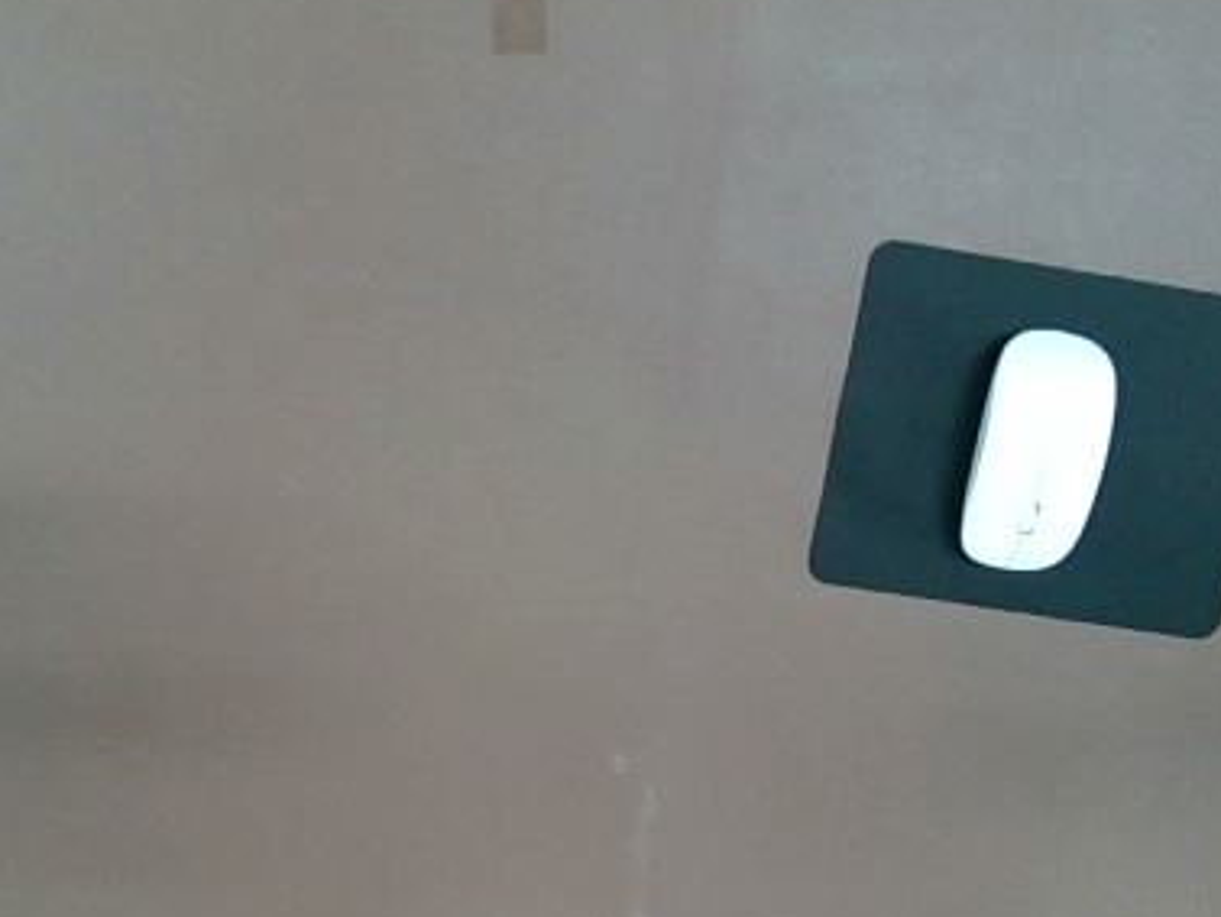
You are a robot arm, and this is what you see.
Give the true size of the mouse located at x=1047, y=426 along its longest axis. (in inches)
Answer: 4.3 inches
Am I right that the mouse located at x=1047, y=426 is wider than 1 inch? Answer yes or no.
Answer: yes
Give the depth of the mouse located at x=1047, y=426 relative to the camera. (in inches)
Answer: 22.3 inches
